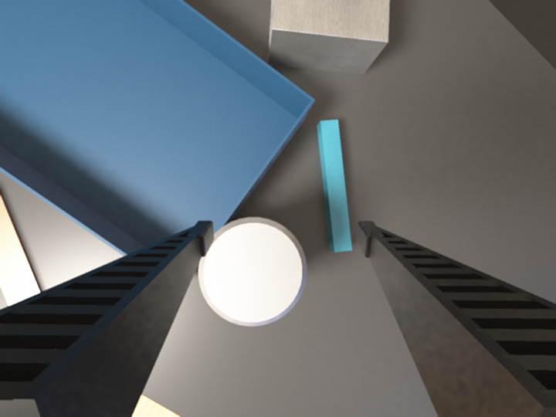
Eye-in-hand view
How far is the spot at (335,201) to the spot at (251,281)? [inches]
5.5
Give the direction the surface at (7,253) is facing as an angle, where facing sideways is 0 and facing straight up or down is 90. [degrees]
90
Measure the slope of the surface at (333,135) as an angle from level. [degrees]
0
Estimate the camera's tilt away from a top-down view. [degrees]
6
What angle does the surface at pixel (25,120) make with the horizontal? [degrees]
0
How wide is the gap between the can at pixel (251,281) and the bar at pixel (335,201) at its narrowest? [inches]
1.8
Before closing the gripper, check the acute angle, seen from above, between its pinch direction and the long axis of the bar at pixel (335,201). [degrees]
84
